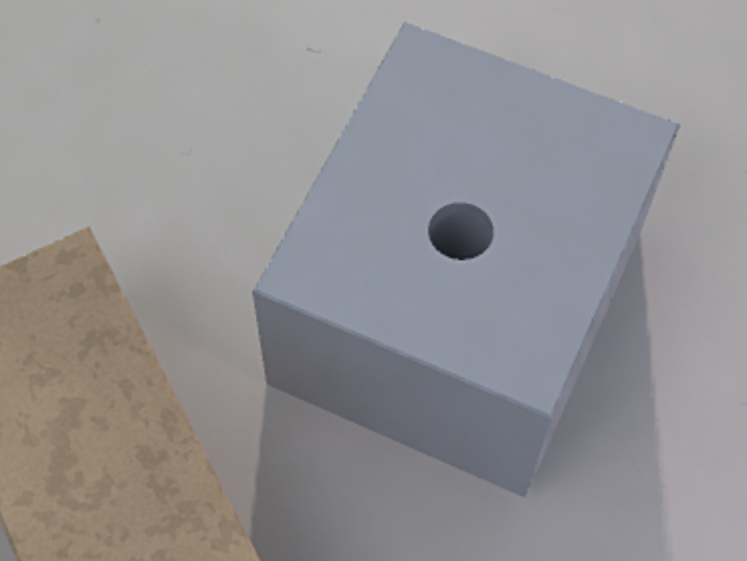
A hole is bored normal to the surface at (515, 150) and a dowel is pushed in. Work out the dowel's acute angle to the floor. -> 90 degrees.
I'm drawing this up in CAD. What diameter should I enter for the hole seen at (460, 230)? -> 1.2 cm.
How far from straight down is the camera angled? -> 27 degrees.
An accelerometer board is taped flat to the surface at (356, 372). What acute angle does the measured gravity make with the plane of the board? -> 0 degrees.
